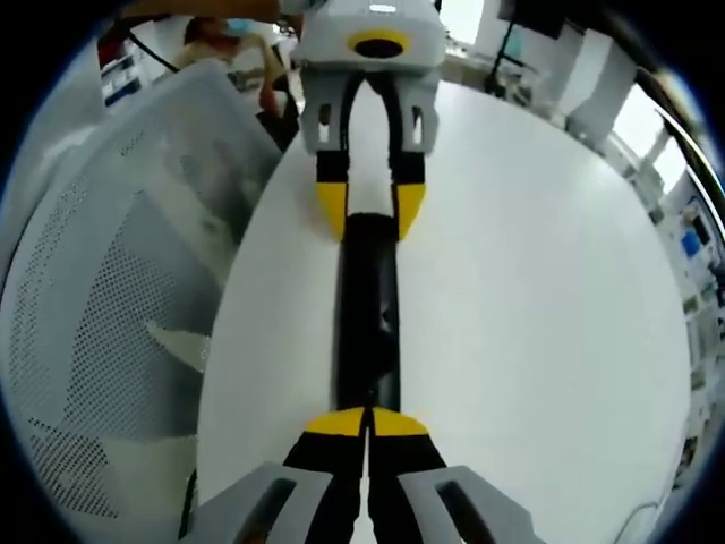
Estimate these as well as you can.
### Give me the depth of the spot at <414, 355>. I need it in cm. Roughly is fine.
about 16 centimetres

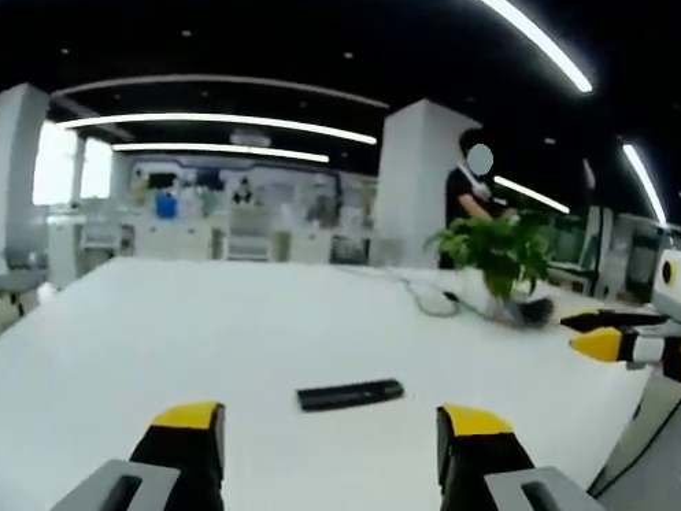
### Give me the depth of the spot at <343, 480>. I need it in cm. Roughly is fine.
about 22 centimetres

